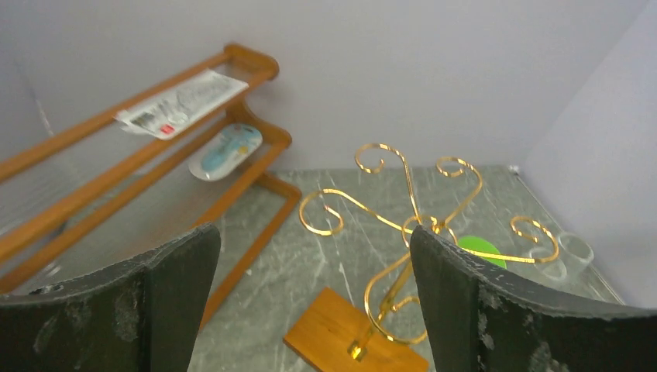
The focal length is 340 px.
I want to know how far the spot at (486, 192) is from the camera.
903 millimetres

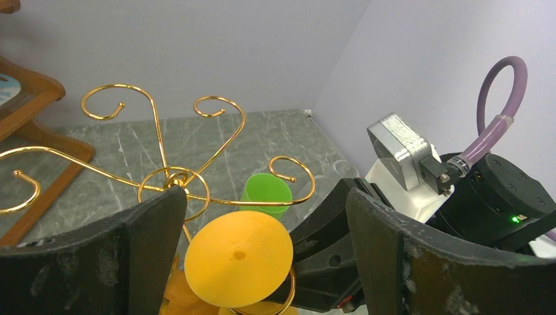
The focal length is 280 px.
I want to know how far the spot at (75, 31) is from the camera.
509 millimetres

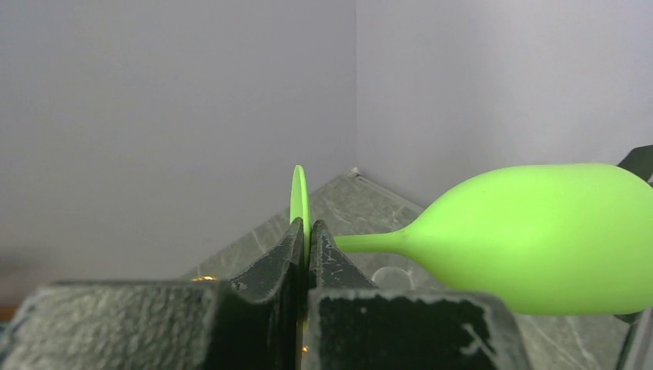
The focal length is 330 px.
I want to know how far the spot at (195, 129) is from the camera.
618 millimetres

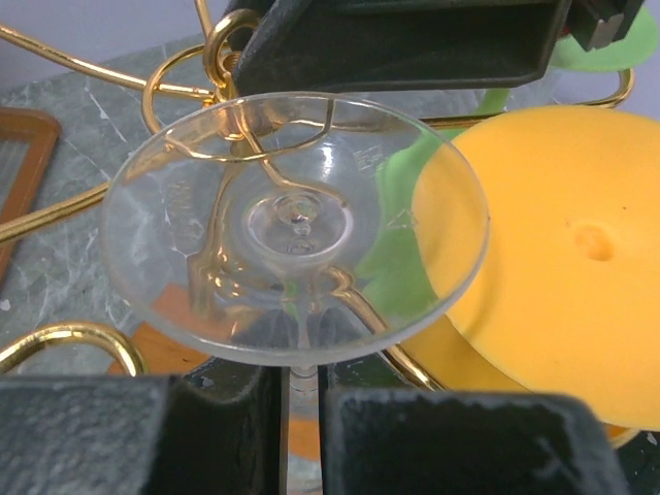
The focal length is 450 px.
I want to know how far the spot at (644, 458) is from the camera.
427 millimetres

